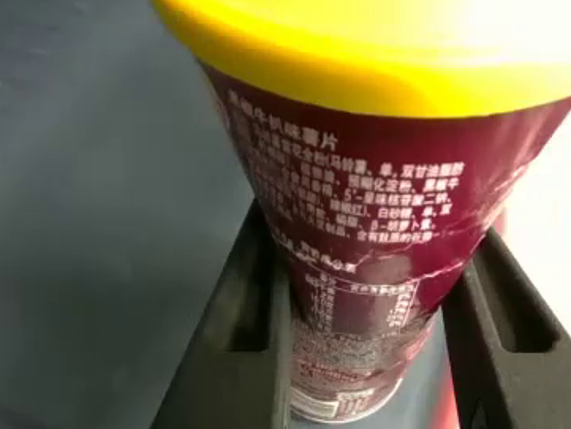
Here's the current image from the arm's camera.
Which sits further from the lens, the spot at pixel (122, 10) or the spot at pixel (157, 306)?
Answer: The spot at pixel (122, 10)
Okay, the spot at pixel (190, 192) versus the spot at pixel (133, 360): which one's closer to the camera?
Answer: The spot at pixel (133, 360)
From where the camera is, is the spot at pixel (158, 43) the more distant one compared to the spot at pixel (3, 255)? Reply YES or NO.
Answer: YES
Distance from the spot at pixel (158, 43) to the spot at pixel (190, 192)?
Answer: 13.4cm
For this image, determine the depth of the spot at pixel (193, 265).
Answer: 27.9cm
